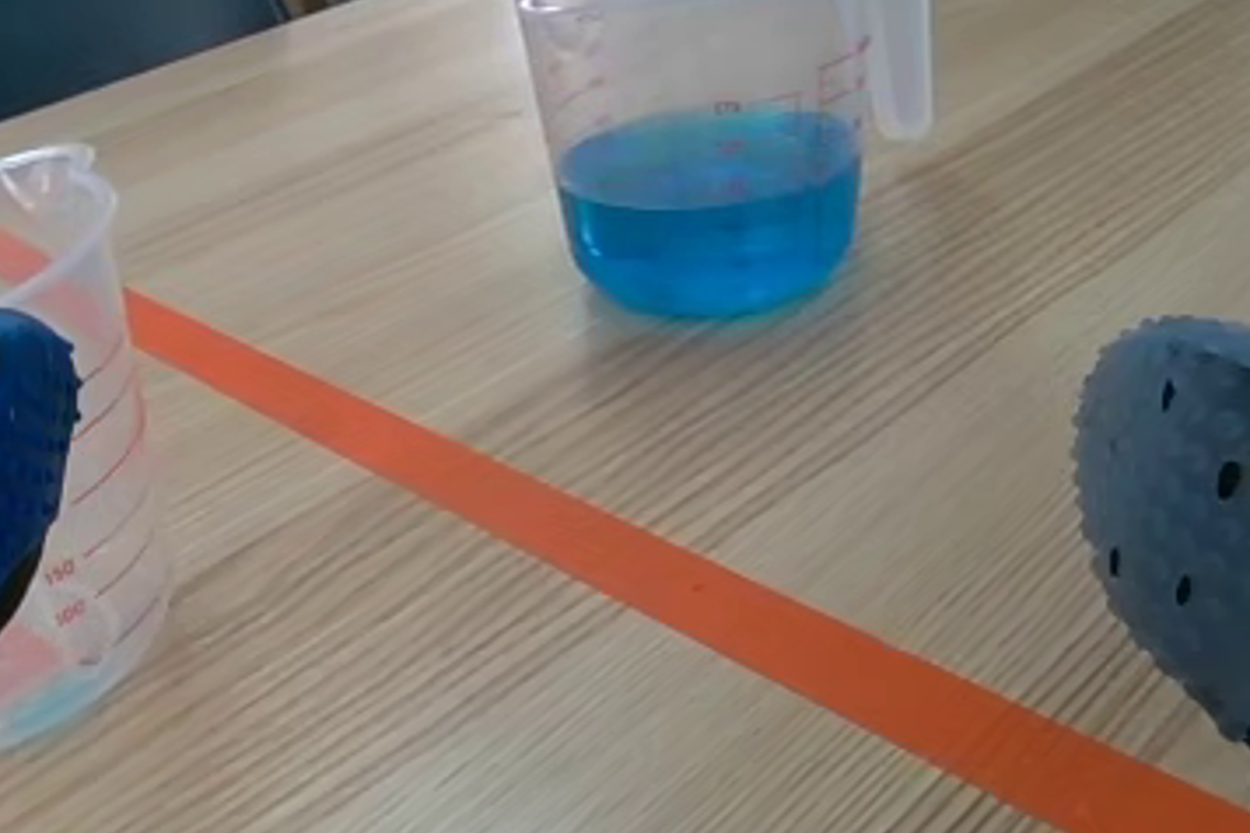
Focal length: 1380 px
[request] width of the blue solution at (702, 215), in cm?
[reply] 7.4
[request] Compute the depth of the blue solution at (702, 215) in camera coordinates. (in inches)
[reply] 13.0
